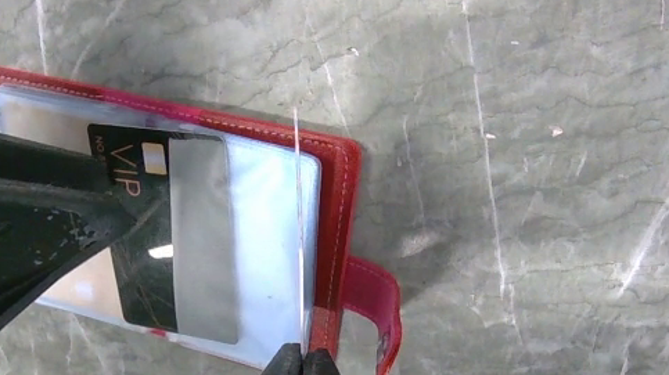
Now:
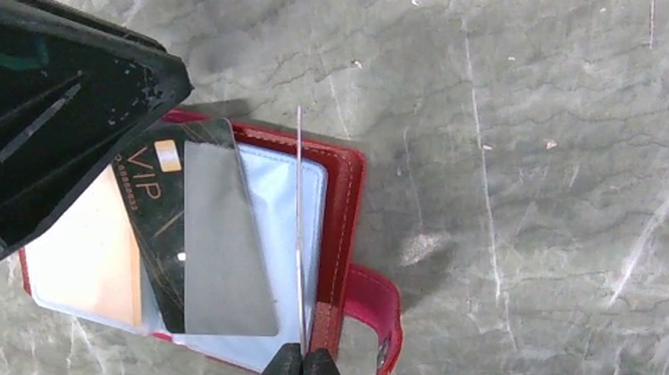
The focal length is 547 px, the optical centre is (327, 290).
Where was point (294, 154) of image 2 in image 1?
[288, 147]
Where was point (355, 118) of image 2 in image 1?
[352, 107]
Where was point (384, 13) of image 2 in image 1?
out of view
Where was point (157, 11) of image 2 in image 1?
[145, 0]
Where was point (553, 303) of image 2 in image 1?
[559, 296]
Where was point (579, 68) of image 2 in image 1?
[586, 51]
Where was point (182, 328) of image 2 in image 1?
moved
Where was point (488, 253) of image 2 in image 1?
[492, 245]
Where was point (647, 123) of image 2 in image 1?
[657, 108]
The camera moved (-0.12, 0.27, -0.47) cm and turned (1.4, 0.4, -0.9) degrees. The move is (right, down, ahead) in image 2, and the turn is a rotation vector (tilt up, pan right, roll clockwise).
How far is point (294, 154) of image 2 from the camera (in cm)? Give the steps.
Same point in image 1: (288, 147)
Lens distortion: small
Without the rotation = (288, 147) rotated by (-1.4, -0.4, 0.9) degrees = (287, 161)
Shift in x = 287 - 294 = -7 px, too small to triangulate
Depth: about 18.1 cm
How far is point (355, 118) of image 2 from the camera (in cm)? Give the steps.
Same point in image 1: (352, 107)
Lens distortion: small
Without the rotation = (352, 107) rotated by (-1.4, -0.4, 0.9) degrees = (351, 122)
Shift in x = 351 - 355 = -4 px, too small to triangulate
Depth: about 17.5 cm
